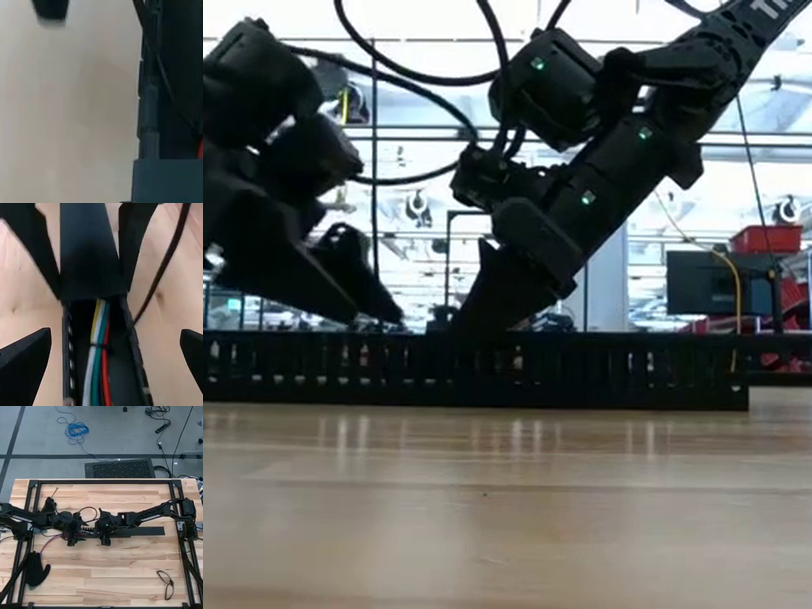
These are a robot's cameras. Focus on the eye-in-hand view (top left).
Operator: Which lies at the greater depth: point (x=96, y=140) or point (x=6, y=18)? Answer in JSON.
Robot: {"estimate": "point (x=6, y=18)"}
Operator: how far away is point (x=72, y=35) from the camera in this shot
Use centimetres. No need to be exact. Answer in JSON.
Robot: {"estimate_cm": 19}
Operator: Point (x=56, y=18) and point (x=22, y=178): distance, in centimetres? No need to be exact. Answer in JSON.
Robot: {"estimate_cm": 7}
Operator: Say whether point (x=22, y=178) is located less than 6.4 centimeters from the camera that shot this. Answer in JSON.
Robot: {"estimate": false}
